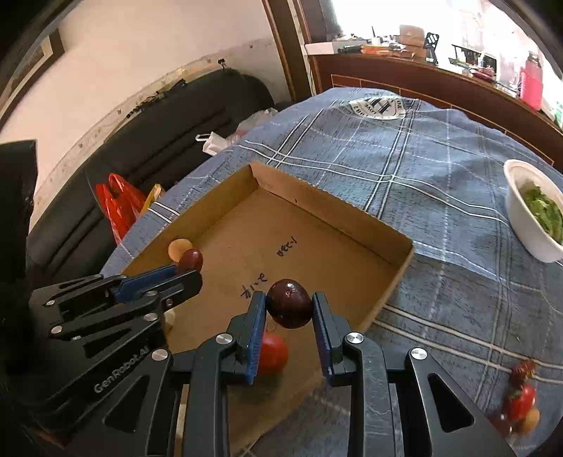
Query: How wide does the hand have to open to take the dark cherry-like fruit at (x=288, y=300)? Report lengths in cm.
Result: 2.3
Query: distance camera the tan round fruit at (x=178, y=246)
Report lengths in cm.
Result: 21.2
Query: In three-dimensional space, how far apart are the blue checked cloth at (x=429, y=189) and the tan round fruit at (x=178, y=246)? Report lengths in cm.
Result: 28.5
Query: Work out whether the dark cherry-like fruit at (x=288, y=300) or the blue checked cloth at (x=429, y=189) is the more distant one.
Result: blue checked cloth
